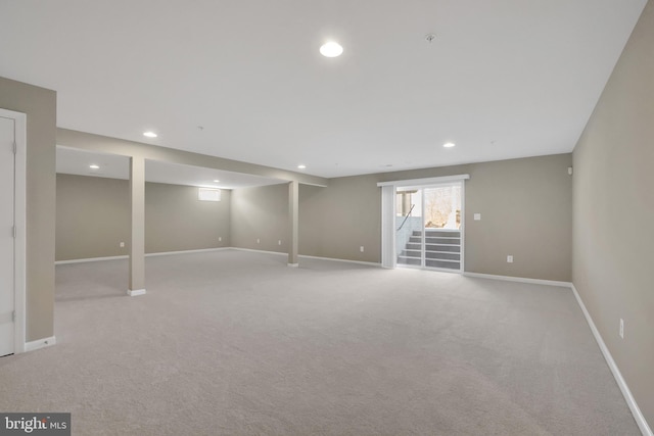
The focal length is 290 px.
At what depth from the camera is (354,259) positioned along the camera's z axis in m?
7.82

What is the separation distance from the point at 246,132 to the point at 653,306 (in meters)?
4.03

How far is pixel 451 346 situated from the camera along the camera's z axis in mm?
2699

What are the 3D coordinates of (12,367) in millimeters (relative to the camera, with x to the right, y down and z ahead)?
(-2472, 1174, 2297)

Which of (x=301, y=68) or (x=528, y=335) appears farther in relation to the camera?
(x=528, y=335)

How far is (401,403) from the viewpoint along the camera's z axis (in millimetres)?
1861

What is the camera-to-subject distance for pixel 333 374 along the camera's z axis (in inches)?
86.9

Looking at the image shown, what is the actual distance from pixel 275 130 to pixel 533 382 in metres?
3.64

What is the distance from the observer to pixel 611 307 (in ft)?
7.77

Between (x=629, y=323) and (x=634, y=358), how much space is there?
222 mm

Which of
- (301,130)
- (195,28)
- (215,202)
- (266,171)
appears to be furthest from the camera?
(215,202)

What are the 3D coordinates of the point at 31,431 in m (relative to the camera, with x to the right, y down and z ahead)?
(-1.69, 1.22, 1.67)

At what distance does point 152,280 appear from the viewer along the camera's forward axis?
5.43 m

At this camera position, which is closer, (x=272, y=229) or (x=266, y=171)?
(x=266, y=171)

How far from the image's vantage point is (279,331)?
304 centimetres

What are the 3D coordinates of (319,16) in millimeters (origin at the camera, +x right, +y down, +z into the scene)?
(-44, -1153, 1673)

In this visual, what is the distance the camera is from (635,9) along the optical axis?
1599 mm

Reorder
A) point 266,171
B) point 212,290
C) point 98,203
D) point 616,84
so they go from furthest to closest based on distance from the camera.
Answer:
point 98,203, point 266,171, point 212,290, point 616,84

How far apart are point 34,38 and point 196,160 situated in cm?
327

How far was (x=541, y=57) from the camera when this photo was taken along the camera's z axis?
2.09 m

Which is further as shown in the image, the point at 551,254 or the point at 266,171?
the point at 266,171

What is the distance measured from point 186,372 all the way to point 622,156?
3.57m

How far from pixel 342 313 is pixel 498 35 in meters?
3.06
